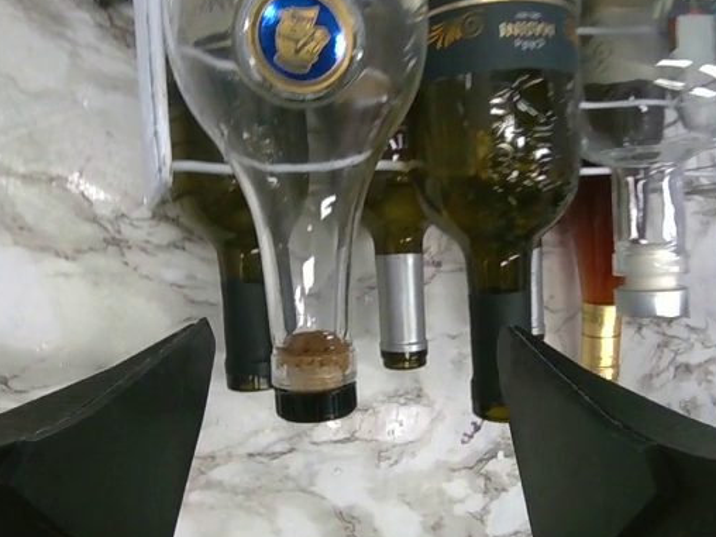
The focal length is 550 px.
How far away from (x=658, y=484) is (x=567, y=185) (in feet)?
0.588

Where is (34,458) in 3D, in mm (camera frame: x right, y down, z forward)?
(-42, 25, 73)

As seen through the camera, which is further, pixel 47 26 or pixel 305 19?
pixel 47 26

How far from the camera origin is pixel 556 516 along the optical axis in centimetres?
10.2

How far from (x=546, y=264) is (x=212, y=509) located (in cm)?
29.7

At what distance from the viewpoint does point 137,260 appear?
319 mm

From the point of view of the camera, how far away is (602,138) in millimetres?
256

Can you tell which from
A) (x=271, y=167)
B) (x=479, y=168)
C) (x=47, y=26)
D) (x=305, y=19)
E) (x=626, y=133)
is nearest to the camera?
(x=305, y=19)

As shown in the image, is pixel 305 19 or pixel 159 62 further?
pixel 159 62

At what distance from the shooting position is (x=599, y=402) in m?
0.089

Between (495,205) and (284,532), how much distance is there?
0.845ft

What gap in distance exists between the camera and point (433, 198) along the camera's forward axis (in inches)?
9.11

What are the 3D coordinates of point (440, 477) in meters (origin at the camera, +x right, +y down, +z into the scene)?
(0.060, 0.152, 0.399)

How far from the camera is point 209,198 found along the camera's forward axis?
272 millimetres

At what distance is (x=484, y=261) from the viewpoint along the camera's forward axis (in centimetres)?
23.6

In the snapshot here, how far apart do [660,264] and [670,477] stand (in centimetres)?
22.5

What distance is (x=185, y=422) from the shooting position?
0.423ft

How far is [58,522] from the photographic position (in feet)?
0.259

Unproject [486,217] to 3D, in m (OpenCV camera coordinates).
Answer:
(0.053, -0.021, 0.224)

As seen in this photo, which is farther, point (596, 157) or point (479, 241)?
point (596, 157)

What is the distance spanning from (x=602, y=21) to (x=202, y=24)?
0.176 meters

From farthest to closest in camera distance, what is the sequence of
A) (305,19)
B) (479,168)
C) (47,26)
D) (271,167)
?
1. (47,26)
2. (479,168)
3. (271,167)
4. (305,19)

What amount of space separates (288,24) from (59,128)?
207mm
